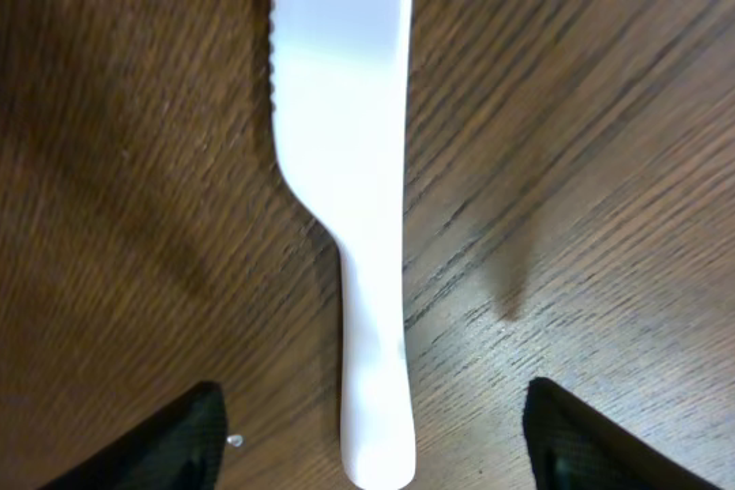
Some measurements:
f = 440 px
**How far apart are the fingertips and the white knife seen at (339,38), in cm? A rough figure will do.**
About 7 centimeters straight-line.

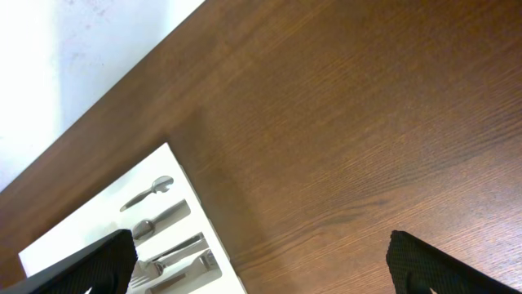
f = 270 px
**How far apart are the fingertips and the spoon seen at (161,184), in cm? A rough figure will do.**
About 41 centimeters straight-line.

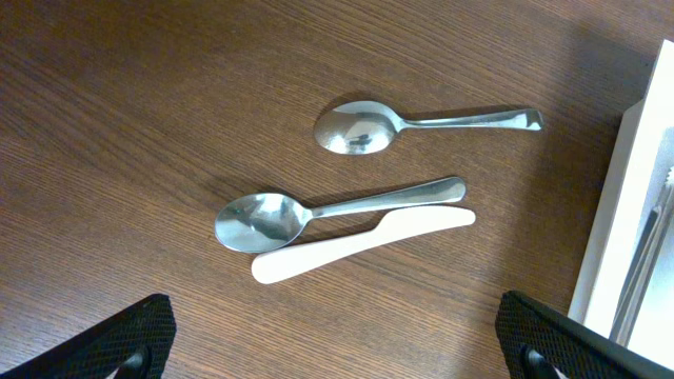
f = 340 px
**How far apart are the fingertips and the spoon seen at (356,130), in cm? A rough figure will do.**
About 19 centimeters straight-line.

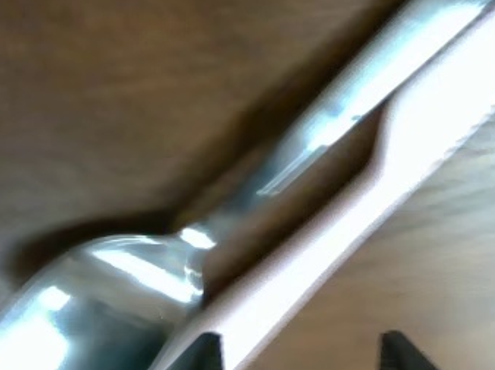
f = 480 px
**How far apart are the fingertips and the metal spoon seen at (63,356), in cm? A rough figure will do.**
About 5 centimeters straight-line.

